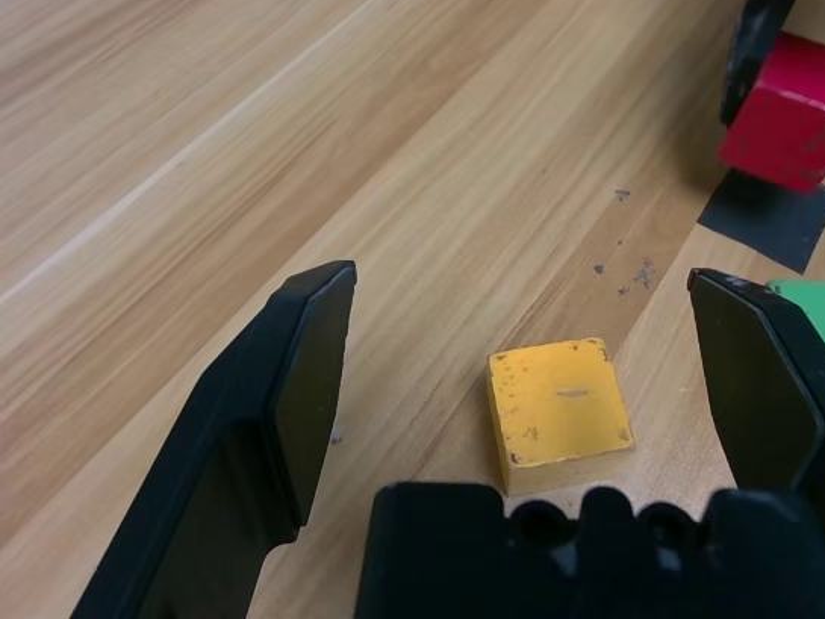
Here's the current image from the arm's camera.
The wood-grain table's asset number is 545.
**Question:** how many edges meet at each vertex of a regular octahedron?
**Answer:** four edges

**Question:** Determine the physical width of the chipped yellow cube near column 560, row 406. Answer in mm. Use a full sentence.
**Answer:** The physical width of the chipped yellow cube near column 560, row 406 comes out to 40 mm.

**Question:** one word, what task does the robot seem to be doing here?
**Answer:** grasping

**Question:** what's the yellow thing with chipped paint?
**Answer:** It's a small wooden block painted yellow on top.

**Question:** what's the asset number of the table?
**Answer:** 545

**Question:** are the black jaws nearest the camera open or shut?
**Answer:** open

